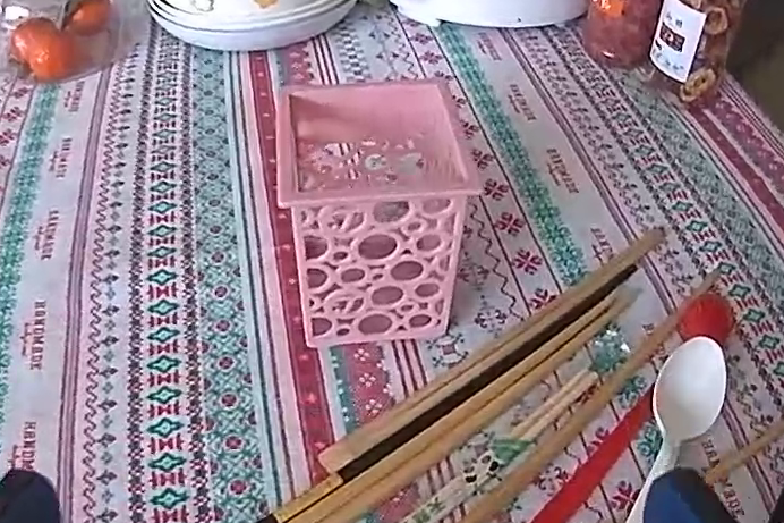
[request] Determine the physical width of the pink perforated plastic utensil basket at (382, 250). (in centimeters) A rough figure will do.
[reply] ~7 cm.
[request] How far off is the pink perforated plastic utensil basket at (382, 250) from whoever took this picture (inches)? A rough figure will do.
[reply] ~11 in.
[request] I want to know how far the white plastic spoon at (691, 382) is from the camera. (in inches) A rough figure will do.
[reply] ~12 in.
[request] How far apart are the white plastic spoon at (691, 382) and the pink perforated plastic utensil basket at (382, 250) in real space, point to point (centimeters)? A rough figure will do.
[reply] ~16 cm.
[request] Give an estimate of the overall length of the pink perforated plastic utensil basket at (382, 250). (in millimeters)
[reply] ~117 mm.
